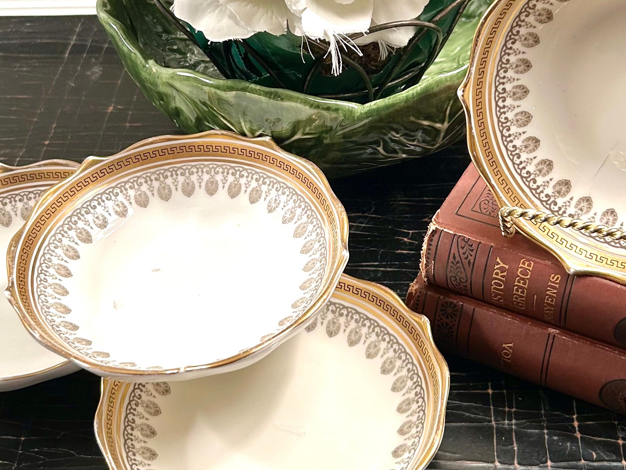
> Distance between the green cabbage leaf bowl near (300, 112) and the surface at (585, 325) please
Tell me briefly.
approx 16.5 centimetres
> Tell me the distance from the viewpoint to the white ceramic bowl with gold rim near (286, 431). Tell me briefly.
58.8 centimetres.
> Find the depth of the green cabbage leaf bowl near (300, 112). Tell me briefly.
Close to 62.8 centimetres.
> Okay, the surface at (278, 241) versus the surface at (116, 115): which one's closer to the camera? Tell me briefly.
The surface at (278, 241) is in front.
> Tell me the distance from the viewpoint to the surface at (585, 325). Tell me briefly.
The depth is 58.4 centimetres.
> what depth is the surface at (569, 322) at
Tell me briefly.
Looks like 58.8 centimetres.
